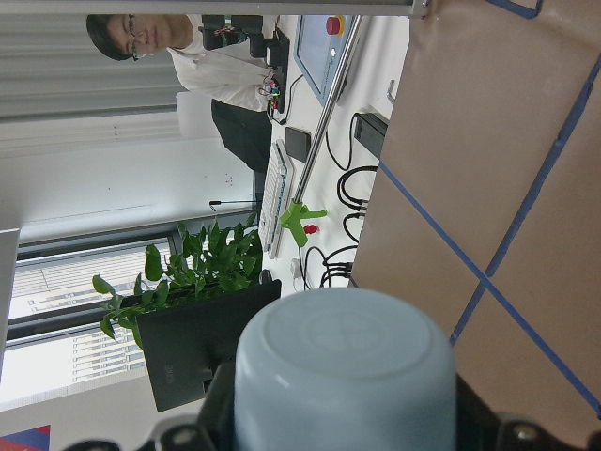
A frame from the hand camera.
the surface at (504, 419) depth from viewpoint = 4.5 inches.
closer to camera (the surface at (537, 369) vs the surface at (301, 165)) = The surface at (537, 369).
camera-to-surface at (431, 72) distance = 19.5 inches.
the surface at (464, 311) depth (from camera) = 20.2 inches.
